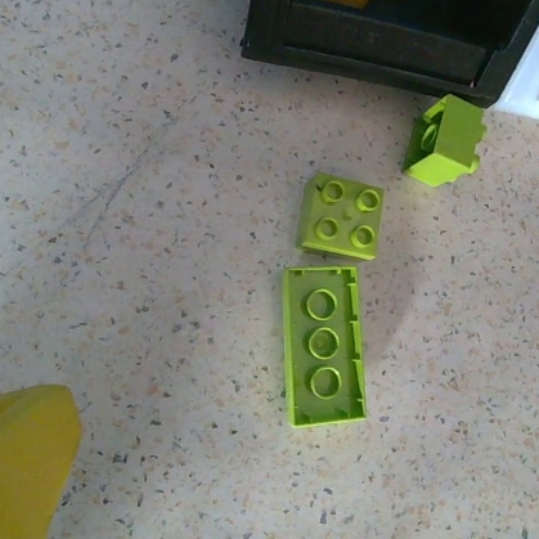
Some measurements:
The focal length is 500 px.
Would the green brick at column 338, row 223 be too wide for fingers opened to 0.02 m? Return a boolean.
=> True
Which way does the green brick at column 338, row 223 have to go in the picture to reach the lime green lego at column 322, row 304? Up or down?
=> Down
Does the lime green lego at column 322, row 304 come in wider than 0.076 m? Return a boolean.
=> False
